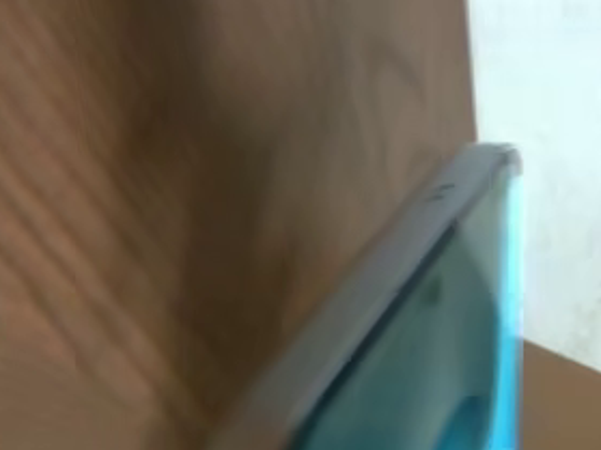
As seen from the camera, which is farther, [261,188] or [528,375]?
[528,375]

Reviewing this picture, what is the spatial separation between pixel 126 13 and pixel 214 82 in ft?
0.211

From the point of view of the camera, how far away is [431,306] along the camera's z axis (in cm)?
7.8

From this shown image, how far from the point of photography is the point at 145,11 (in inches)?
10.21

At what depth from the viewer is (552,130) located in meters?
0.592

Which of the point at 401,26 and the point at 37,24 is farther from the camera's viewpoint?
the point at 401,26

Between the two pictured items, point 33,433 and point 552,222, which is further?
point 552,222

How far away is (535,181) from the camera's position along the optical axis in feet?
2.198

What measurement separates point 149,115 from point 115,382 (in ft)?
0.432

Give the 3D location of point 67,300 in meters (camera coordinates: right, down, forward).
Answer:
(-0.096, 0.031, 0.279)

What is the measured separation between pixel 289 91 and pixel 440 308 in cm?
29.4

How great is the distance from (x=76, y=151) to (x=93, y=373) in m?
0.110

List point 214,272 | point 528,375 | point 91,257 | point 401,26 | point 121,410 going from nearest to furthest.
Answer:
point 91,257 < point 121,410 < point 214,272 < point 401,26 < point 528,375

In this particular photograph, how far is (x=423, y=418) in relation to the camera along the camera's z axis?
8.0 centimetres

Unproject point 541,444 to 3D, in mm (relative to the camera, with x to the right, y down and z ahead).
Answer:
(311, 288, 937)

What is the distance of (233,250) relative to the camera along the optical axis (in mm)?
374

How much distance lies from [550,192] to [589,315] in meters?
0.247

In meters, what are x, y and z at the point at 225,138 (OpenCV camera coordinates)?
(-0.036, -0.040, 0.331)

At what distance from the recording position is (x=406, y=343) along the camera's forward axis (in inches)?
2.85

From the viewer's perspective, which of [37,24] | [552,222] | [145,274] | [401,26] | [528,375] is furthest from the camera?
[528,375]

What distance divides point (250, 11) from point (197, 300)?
0.478 ft

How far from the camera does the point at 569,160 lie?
61.5 centimetres

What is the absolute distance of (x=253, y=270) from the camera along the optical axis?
0.400 meters
